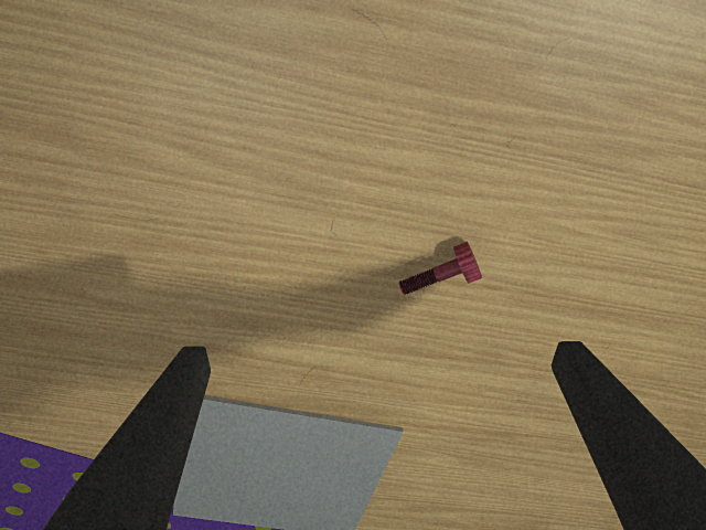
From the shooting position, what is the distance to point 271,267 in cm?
19.8

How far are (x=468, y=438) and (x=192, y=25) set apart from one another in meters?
0.22

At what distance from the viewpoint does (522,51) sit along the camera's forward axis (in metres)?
0.15

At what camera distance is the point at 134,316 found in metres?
0.21

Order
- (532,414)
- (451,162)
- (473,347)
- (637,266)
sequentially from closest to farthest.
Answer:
(451,162) → (637,266) → (473,347) → (532,414)

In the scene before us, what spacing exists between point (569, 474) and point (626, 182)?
6.84 inches

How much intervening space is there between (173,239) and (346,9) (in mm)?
100

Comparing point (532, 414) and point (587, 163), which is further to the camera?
point (532, 414)

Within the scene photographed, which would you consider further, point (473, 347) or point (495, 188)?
point (473, 347)

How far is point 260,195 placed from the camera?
0.18 meters

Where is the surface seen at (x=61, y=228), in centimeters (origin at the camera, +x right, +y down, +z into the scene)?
(-10.6, -1.3, 18.8)

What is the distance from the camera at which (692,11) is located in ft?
0.48

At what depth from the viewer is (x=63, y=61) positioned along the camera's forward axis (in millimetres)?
154

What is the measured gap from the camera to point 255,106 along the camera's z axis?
0.532 ft

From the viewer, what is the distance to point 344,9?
0.15 metres

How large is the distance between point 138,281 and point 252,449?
0.360 ft

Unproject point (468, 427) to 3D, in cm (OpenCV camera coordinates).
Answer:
(5.7, 8.0, 25.4)
